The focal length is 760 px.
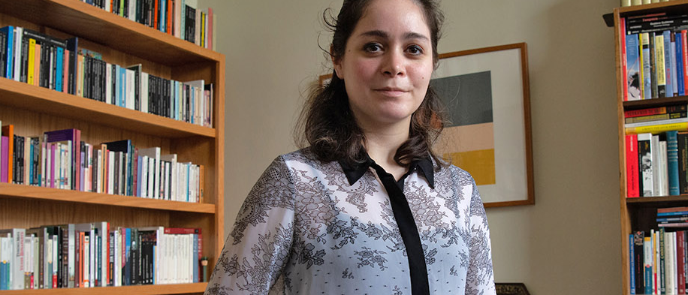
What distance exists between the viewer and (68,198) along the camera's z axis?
2.65 meters

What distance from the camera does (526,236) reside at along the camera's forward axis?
2882 millimetres

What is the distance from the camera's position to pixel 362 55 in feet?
3.67

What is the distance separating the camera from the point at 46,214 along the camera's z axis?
2876 mm

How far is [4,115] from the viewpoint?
2.73m

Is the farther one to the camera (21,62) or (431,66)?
(21,62)

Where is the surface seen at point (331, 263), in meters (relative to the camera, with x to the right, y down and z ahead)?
(-0.02, 0.16, 1.03)

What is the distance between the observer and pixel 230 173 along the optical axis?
3.67m

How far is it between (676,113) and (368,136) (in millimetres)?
1651

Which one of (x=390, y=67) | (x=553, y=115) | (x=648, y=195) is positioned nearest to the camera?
(x=390, y=67)

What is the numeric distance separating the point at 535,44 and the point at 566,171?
516 mm

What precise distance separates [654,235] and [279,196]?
1.75 m

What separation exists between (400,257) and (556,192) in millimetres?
1930

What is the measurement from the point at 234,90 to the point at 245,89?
2.7 inches

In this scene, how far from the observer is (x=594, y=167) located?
9.09 feet

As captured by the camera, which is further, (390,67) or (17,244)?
(17,244)

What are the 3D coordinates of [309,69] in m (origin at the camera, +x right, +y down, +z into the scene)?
(-0.16, -0.35, 3.47)

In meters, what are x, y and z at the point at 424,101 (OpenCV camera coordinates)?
(0.14, -0.08, 1.33)

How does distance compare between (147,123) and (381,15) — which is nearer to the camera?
(381,15)

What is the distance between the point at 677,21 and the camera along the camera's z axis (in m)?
2.46

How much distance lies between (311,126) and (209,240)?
2.20 metres

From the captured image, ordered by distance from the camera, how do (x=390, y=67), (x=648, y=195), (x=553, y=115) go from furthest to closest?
1. (x=553, y=115)
2. (x=648, y=195)
3. (x=390, y=67)

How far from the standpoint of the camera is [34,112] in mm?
2854
